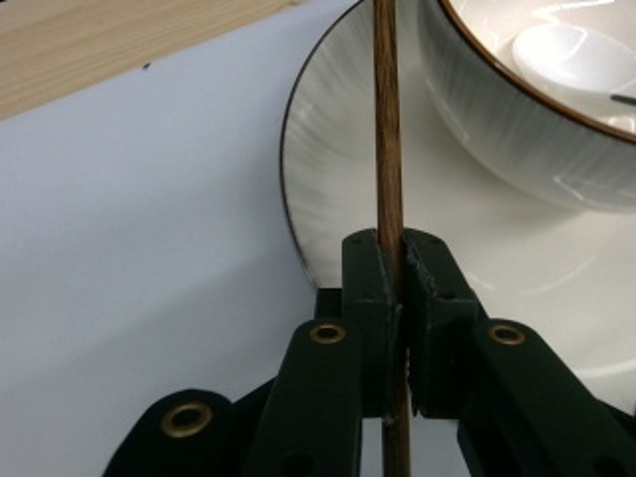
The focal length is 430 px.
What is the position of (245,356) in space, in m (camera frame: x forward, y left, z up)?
(0.145, 0.024, -0.039)

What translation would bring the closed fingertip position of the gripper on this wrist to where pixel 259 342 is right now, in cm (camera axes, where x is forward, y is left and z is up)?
(3.4, 3.8, -2.7)

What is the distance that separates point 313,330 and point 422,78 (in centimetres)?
13.0

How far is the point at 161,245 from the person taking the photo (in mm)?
160

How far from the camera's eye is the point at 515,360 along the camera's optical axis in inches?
2.42

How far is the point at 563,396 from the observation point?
0.05 meters

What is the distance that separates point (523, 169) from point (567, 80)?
5.7 cm

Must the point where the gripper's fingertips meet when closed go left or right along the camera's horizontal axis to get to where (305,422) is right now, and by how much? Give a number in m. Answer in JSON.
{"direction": "left", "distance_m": 0.020}

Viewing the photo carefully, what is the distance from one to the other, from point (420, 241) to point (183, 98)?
0.13 m

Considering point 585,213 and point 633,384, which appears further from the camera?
point 585,213

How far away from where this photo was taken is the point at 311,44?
0.19 meters

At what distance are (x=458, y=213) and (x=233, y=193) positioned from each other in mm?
83

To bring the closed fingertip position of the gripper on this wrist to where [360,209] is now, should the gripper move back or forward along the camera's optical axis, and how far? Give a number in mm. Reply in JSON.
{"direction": "forward", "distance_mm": 37}

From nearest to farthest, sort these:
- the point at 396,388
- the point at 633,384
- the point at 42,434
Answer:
the point at 396,388 < the point at 633,384 < the point at 42,434

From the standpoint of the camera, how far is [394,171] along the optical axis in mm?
101

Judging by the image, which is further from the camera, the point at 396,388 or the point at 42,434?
the point at 42,434

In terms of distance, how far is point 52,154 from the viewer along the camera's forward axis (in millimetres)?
176

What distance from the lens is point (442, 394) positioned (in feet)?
0.25

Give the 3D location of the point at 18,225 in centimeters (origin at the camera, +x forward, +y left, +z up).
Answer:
(16.6, 10.9, 0.5)

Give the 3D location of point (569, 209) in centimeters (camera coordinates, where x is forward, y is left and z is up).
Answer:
(14.7, -9.0, 1.0)

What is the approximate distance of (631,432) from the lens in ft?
0.18

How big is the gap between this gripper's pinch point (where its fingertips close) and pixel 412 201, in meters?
0.05

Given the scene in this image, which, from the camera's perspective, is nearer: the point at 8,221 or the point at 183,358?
the point at 183,358

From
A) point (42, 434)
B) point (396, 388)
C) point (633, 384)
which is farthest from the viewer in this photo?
point (42, 434)

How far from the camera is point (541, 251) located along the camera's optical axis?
142 mm

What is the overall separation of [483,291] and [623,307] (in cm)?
4.7

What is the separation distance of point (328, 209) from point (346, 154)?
2.6 centimetres
